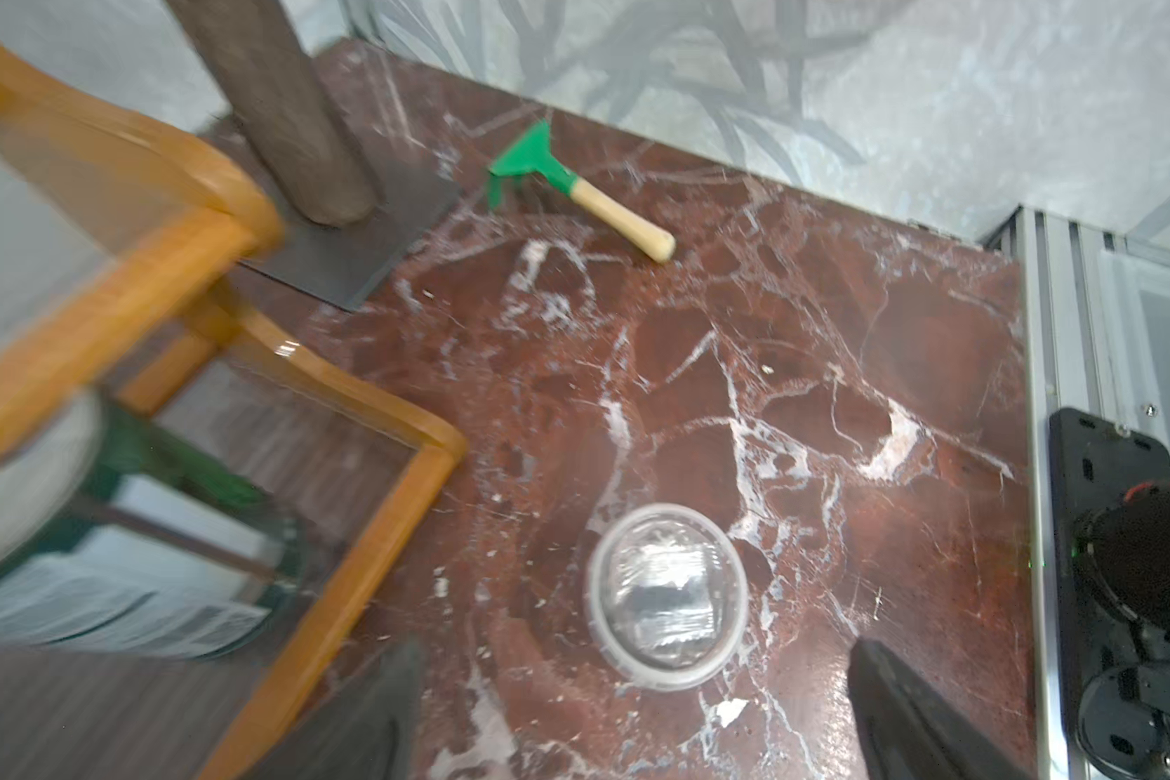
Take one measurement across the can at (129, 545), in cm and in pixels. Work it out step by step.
Actual size ≈ 8.3 cm
Endpoints: (121, 651), (140, 418)
Apparent size = √((140 − 121)² + (651 − 418)²) = 234 px
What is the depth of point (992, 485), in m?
0.30
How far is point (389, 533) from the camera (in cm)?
24.0
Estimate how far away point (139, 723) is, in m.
0.21
